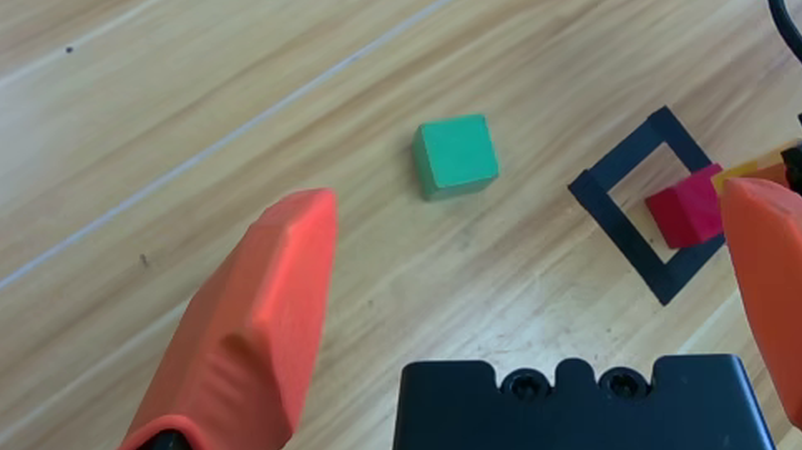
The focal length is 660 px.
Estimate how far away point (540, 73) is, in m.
0.46
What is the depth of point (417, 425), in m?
0.07
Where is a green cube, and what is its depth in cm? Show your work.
Pixel: (455, 160)
Edge pixels: (449, 120), (462, 194)
Size in pixels = sqrt((462 - 449)^2 + (194 - 120)^2) = 75 px
Actual size ≈ 4.4 cm
Distance from the camera = focal length * actual size / size in pixels = 660 * 4.4 / 75 = 38.7 cm
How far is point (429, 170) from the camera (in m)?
0.39
